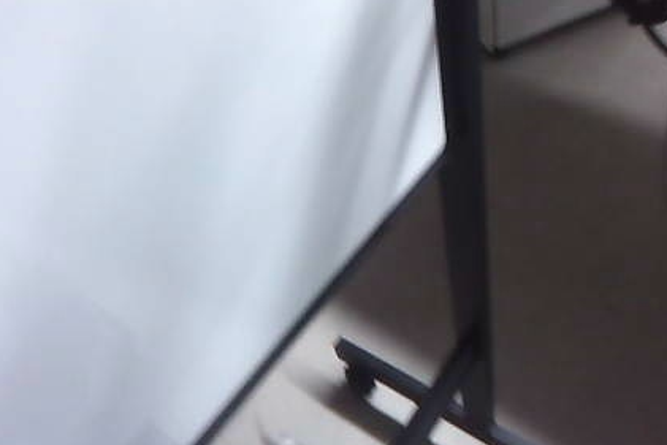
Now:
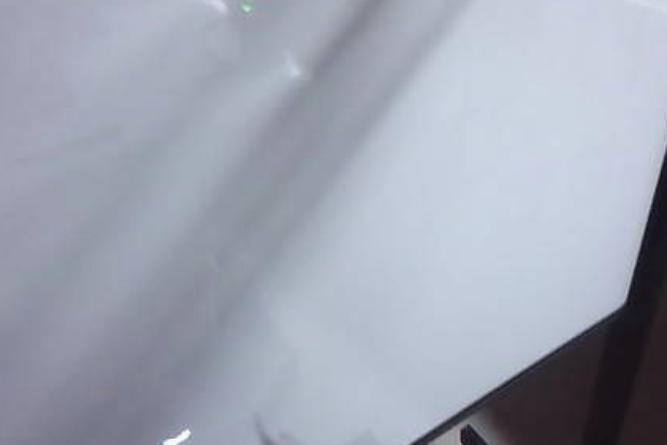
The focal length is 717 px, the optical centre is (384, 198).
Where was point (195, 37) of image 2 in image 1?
out of view
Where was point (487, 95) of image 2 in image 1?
out of view
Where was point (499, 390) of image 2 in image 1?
[318, 302]
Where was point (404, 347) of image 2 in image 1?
[123, 300]
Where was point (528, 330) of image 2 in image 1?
[326, 213]
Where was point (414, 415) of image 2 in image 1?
[196, 383]
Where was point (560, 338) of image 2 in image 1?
[377, 209]
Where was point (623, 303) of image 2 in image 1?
[445, 142]
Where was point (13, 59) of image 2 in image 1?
out of view
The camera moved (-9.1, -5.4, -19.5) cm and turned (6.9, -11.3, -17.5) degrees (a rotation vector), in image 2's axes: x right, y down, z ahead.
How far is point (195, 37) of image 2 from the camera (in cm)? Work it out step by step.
Same point in image 1: out of view, so can't triangulate
Depth ≈ 32.9 cm
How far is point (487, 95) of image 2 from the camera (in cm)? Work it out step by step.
Same point in image 1: out of view, so can't triangulate
Depth ≈ 47.1 cm
